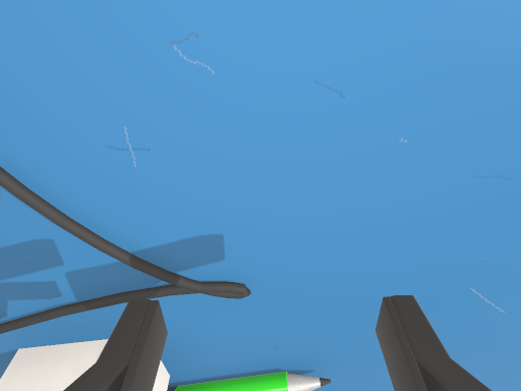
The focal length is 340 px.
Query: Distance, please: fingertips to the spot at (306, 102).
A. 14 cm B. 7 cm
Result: B. 7 cm
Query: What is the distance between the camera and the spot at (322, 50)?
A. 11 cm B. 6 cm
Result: A. 11 cm
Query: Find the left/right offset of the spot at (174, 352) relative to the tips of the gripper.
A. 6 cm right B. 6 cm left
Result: B. 6 cm left
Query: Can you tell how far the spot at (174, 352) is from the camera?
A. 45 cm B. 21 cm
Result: B. 21 cm
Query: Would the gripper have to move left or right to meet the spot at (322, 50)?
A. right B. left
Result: A. right
